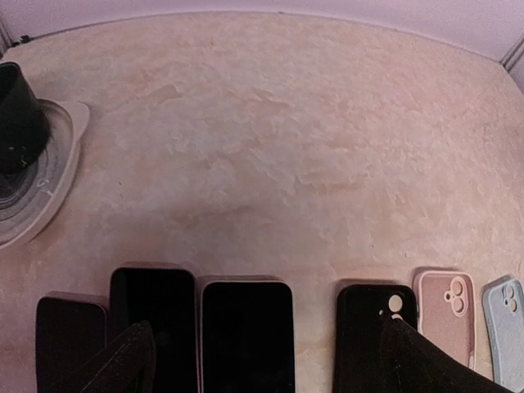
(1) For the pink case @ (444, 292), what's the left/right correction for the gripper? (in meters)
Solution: right by 0.18 m
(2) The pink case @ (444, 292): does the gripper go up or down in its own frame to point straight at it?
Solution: down
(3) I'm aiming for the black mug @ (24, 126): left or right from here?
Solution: left
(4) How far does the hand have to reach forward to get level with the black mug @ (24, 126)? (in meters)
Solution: about 0.15 m
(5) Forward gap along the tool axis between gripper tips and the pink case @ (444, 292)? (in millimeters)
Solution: about 109 mm
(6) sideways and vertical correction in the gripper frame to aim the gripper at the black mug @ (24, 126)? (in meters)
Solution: left by 0.22 m and up by 0.06 m
